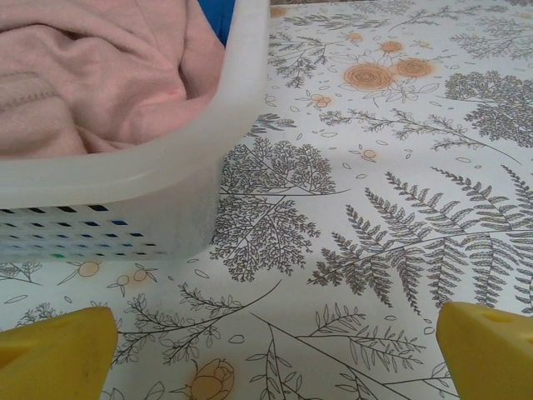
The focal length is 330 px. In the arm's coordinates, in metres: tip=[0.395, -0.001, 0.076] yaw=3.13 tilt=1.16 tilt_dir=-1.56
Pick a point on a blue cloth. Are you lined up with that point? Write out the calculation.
Blue cloth: pixel (221, 22)
Going straight down, the gripper lands at: (283, 371)
Offset right in the picture ≈ -0.026 m
Offset up in the picture ≈ 0.152 m
Picture right, in the arm's axes = (cos(yaw), sin(yaw)) = (cos(3.13), sin(3.13)) = (-1.000, 0.012)
Picture up, in the arm's axes = (-sin(yaw), cos(yaw)) = (-0.012, -1.000)
Move = offset right × picture right + offset up × picture up = -0.026 × (-1.000, 0.012) + 0.152 × (-0.012, -1.000) = (0.024, -0.152) m
Goal = tip + move = (0.395, -0.001) + (0.024, -0.152) = (0.419, -0.153) m
Distance to move = √(0.024² + (-0.152)²) = 0.154 m
Lined up (within 0.02 m)? 0.154 ≥ 0.02, so no
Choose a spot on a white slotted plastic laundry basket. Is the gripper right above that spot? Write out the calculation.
White slotted plastic laundry basket: pixel (158, 206)
Going straight down, the gripper lands at: (283, 371)
Offset right in the picture ≈ -0.038 m
Offset up in the picture ≈ 0.035 m
Picture right, in the arm's axes = (cos(yaw), sin(yaw)) = (cos(3.13), sin(3.13)) = (-1.000, 0.012)
Picture up, in the arm's axes = (-sin(yaw), cos(yaw)) = (-0.012, -1.000)
Move = offset right × picture right + offset up × picture up = -0.038 × (-1.000, 0.012) + 0.035 × (-0.012, -1.000) = (0.038, -0.035) m
Goal = tip + move = (0.395, -0.001) + (0.038, -0.035) = (0.433, -0.036) m
Distance to move = √(0.038² + (-0.035)²) = 0.052 m
Lined up (within 0.02 m)? 0.052 ≥ 0.02, so no
